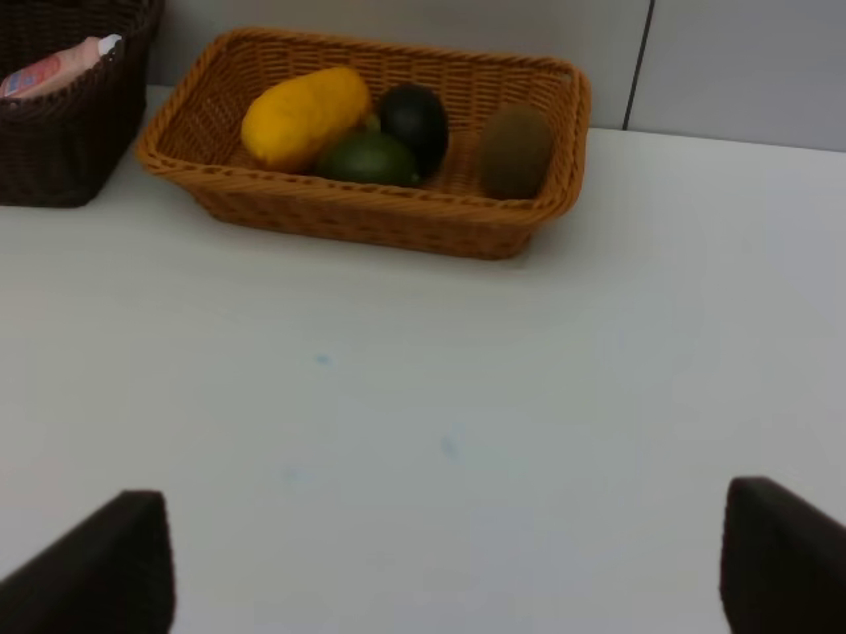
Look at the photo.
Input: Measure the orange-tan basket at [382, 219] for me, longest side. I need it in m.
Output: 0.299 m
